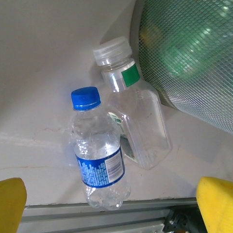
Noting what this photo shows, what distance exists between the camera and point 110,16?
0.219m

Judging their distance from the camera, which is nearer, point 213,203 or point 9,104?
point 213,203

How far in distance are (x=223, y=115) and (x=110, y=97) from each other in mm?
116

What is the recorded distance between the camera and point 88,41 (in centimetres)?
21.3

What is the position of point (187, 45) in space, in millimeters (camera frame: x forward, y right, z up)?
(192, 70, 71)

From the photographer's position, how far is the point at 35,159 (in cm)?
22.1

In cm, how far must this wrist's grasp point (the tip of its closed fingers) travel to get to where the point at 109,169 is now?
12.9

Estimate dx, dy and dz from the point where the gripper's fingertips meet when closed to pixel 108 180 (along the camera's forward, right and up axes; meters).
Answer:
(0.130, -0.007, -0.041)

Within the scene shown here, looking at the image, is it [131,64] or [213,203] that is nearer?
[213,203]

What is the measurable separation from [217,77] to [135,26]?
0.401ft

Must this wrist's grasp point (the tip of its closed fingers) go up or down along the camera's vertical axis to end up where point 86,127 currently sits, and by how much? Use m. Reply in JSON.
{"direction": "up", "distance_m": 0.022}

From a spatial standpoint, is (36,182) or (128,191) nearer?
(36,182)

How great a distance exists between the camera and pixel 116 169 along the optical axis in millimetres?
227

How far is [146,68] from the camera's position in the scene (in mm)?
239

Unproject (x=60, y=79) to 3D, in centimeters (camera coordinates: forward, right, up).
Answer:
(20.8, -6.2, 4.0)

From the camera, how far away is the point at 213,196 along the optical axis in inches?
3.20

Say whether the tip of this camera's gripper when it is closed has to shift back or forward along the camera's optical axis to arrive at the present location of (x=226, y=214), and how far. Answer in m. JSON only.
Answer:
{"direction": "back", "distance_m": 0.021}

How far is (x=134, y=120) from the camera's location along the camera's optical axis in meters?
0.230

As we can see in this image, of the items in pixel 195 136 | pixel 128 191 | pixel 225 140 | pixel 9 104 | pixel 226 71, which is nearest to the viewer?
pixel 226 71

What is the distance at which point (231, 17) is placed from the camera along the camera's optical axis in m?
0.158

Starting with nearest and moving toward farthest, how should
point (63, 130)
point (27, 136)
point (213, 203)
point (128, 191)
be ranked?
point (213, 203), point (27, 136), point (63, 130), point (128, 191)

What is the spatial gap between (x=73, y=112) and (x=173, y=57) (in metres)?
0.130

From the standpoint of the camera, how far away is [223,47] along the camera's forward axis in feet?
0.541

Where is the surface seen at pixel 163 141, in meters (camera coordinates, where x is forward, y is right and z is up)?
(0.252, 0.062, -0.033)

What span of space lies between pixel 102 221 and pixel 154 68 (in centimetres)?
27.5

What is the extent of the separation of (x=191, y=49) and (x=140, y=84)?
0.065 m

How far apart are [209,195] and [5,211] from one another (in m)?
0.087
